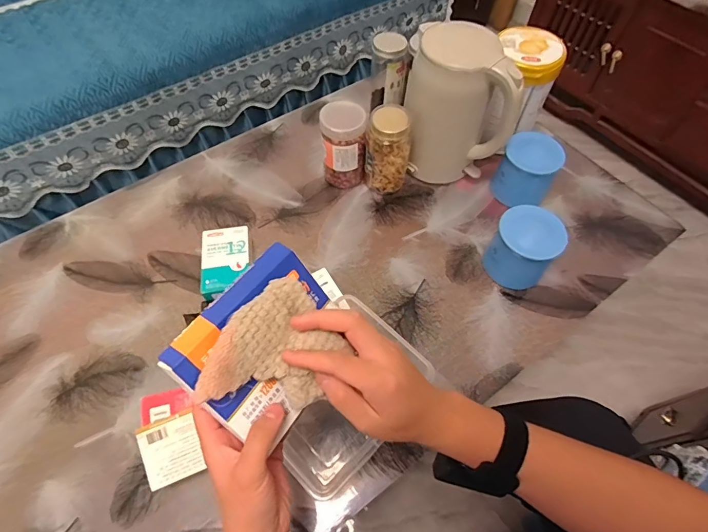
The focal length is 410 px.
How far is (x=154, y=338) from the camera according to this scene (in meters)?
0.629

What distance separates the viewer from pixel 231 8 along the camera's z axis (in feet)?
3.994

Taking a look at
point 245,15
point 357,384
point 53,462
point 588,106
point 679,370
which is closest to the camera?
point 357,384

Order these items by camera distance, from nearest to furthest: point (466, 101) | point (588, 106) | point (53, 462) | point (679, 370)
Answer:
1. point (53, 462)
2. point (466, 101)
3. point (679, 370)
4. point (588, 106)

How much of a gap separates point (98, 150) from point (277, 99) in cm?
58.0

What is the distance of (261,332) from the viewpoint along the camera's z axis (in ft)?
1.067

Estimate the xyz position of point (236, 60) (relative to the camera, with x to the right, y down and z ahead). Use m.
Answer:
(-0.351, -0.613, 1.212)

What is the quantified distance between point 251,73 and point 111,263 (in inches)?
32.62

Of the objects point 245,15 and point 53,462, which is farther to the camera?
point 245,15

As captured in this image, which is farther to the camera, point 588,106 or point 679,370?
point 588,106

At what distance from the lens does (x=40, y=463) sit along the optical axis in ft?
1.774

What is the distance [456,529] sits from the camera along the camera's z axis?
0.888 metres

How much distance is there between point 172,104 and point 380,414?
1172 millimetres

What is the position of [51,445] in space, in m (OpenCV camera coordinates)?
(-0.410, 0.244, 0.551)

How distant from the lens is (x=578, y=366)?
111.8cm

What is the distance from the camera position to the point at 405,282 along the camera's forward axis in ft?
2.285

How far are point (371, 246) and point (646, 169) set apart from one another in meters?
1.269

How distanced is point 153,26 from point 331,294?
1.006 metres

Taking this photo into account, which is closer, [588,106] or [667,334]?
[667,334]

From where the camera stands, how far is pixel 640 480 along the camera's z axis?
333 millimetres

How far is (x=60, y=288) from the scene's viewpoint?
673mm

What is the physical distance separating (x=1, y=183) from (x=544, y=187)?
4.226 ft

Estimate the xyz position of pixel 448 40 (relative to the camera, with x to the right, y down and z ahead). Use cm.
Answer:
(14.9, -35.3, 63.8)
